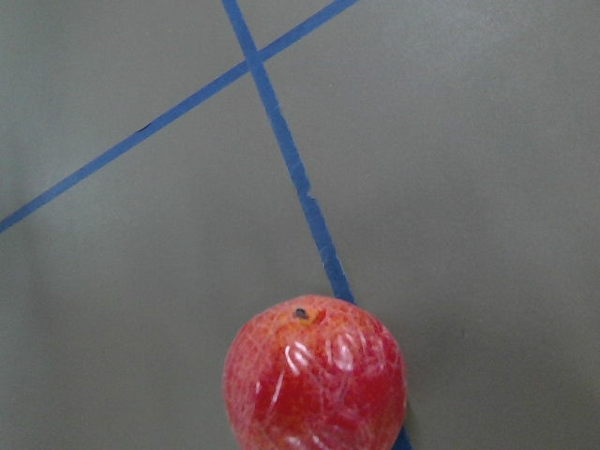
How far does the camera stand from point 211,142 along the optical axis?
291 millimetres

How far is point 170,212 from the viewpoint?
29.4 centimetres

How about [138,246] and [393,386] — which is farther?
[138,246]

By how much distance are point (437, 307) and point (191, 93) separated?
0.715ft

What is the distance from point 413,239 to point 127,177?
20.9 centimetres

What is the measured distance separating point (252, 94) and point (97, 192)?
142 millimetres

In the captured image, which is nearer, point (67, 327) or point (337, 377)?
point (337, 377)

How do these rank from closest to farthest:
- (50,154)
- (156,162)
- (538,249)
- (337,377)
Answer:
1. (337,377)
2. (538,249)
3. (156,162)
4. (50,154)

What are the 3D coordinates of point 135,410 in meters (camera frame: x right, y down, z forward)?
(-0.105, 0.119, 0.276)

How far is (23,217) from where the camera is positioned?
0.352 metres

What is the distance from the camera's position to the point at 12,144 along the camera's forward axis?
377mm

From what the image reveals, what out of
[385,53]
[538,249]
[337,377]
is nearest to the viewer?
[337,377]

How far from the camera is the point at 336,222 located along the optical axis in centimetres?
24.5

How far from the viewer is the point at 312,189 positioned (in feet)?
0.837

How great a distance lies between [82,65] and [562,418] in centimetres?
40.5

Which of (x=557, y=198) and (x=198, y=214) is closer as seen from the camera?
(x=557, y=198)

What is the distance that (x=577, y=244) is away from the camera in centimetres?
19.8

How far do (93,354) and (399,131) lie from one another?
0.250m

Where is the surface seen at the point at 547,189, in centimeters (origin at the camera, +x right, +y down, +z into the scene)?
(11.9, -1.6, 20.7)

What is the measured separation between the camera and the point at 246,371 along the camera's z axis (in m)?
0.169

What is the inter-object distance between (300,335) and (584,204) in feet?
0.477

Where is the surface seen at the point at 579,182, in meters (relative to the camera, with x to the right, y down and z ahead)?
(0.131, -0.019, 0.202)

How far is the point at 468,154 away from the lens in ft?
0.736
